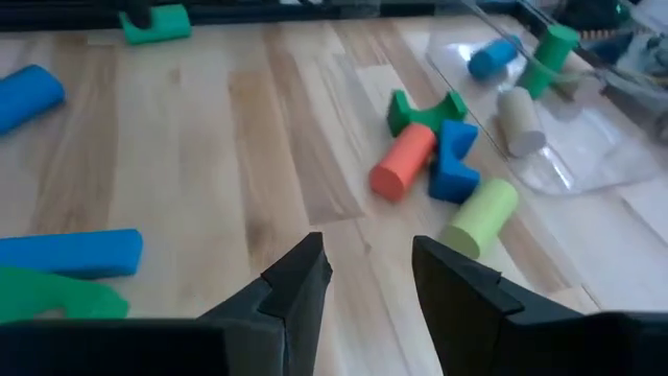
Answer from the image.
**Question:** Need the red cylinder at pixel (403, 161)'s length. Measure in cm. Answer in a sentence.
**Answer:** My estimate is 6.7 cm.

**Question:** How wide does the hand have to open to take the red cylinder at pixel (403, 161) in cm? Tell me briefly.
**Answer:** Just about 2.7 cm.

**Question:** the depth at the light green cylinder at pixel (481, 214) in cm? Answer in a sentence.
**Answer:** The depth is 22.4 cm.

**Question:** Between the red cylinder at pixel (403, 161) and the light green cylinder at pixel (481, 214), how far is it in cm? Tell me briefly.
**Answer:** Around 6.4 cm, point to point.

